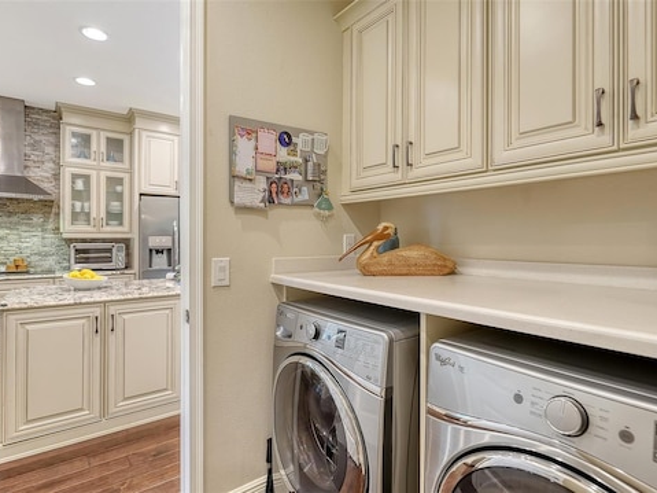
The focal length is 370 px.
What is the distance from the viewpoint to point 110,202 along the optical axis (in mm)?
4235

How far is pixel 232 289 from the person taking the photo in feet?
5.05

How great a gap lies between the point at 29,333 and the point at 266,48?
2024mm

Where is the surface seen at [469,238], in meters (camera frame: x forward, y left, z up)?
(1.70, -0.65, 0.04)

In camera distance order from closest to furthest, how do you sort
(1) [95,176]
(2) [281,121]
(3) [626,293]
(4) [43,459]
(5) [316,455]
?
(3) [626,293] → (5) [316,455] → (2) [281,121] → (4) [43,459] → (1) [95,176]

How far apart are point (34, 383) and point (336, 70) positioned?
95.5 inches

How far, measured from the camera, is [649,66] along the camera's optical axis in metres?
0.96

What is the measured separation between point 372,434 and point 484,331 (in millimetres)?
442

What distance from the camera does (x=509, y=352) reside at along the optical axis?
0.88 m

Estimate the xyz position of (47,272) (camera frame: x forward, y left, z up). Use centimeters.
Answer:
(412, 323, -30)

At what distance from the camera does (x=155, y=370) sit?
248 cm

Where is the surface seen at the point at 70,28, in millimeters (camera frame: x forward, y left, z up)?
(2472, 1776, 1500)

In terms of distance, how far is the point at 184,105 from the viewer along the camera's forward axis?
1451 mm

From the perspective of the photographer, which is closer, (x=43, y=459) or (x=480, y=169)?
(x=480, y=169)

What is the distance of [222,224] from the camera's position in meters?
1.51

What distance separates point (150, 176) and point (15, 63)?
1.53 meters

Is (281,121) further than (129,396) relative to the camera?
No

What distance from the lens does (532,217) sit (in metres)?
1.49

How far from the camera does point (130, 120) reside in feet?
14.1

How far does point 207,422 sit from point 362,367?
2.60 ft

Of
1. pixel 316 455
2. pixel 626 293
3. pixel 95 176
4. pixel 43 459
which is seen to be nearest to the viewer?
pixel 626 293

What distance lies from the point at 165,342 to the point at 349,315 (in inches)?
67.8

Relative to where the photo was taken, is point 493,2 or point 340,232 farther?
point 340,232
